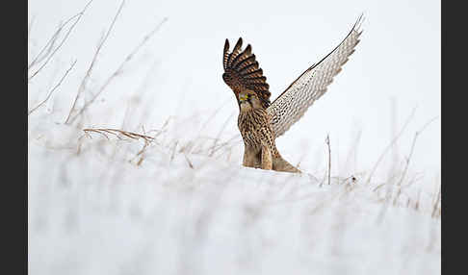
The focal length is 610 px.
the bird observed depth (feet): 6.1
